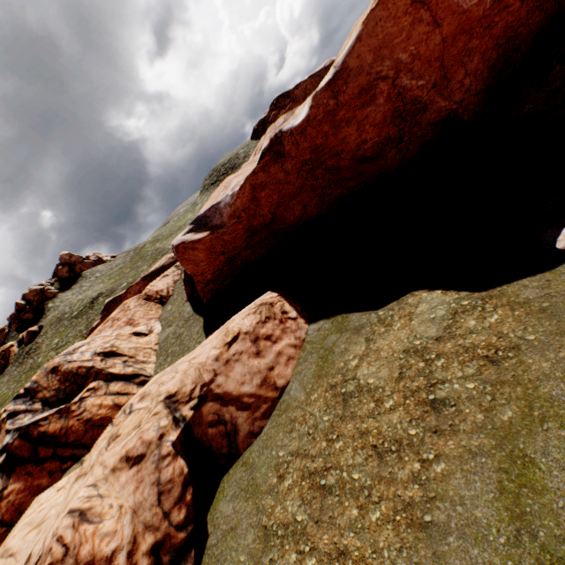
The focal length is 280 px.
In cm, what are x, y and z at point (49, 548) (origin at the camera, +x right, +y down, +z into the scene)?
(-753, 862, 915)

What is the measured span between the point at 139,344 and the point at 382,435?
22335 mm

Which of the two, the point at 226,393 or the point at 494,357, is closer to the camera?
the point at 494,357

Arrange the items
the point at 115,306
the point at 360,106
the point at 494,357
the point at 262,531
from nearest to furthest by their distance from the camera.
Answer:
the point at 494,357, the point at 262,531, the point at 360,106, the point at 115,306

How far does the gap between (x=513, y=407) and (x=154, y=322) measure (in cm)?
2900

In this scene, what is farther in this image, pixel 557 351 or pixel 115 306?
pixel 115 306

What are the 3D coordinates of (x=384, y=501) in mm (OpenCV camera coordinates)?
(2732, 5879, 7570)

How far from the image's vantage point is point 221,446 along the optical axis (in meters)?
11.6

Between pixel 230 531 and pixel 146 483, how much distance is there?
341 centimetres

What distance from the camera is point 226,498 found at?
10359 millimetres

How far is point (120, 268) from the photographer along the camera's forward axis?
192ft

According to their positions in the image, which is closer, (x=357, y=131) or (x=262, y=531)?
(x=262, y=531)

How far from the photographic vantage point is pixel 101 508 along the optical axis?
384 inches

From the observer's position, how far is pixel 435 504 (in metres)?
6.91

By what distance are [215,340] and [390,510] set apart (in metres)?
9.87

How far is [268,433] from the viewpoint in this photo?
37.7 ft

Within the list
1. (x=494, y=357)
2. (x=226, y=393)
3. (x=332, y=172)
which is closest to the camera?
(x=494, y=357)

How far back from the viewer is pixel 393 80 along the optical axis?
46.2 ft

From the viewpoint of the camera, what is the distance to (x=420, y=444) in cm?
795

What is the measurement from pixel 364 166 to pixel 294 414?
48.8 feet

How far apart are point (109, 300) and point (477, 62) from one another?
42.5 metres

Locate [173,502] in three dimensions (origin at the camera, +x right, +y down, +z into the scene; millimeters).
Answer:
(-3820, 7718, 9898)

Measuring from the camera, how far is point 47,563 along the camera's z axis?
8.71m
